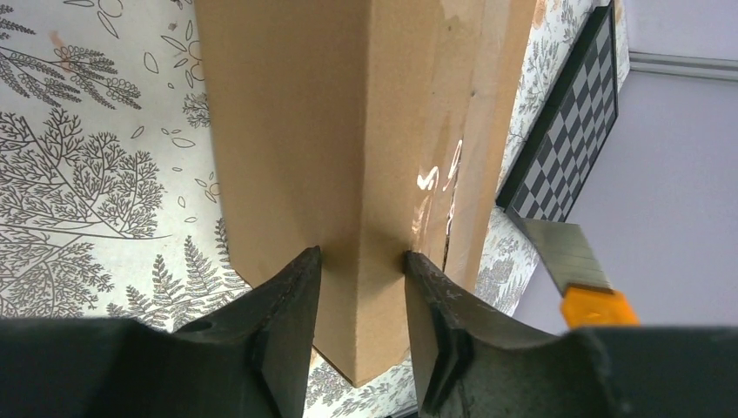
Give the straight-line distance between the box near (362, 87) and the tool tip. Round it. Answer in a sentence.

The distance from the fingertips to the box near (362, 87) is 3 inches.

